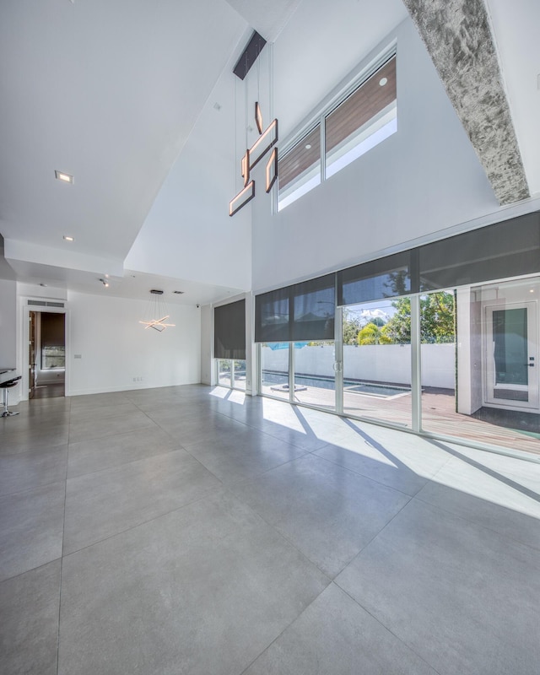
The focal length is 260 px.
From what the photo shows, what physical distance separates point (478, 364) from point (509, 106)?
296cm

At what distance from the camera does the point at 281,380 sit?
692 cm

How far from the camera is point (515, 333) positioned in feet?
11.0

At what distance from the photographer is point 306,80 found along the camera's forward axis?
486 centimetres

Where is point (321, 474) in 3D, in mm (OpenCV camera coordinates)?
(565, 1518, 2902)

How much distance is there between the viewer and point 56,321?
13055 millimetres

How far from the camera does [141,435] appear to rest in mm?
4211

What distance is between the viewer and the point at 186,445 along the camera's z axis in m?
3.76

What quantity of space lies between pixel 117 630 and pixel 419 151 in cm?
574

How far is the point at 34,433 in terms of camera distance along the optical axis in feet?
14.3

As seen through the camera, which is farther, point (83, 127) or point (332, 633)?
point (83, 127)

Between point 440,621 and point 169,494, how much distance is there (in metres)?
2.19

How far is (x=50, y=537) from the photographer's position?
198cm

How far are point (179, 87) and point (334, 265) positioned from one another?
3646 millimetres

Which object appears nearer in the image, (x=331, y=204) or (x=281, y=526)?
(x=281, y=526)

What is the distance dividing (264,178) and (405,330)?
5.94 metres

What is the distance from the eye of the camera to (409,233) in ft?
13.1

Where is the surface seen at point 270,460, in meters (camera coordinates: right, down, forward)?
(0.01, 1.53, 3.26)

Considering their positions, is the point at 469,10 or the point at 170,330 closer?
the point at 469,10

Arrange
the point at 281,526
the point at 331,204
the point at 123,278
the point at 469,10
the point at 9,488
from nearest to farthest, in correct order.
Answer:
the point at 469,10 → the point at 281,526 → the point at 9,488 → the point at 331,204 → the point at 123,278

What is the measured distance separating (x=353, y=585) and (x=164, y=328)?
882cm

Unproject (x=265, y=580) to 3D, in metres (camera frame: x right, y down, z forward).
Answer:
(-0.03, 1.48, 1.60)

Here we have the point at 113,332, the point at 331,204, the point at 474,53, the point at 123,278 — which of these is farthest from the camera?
the point at 113,332
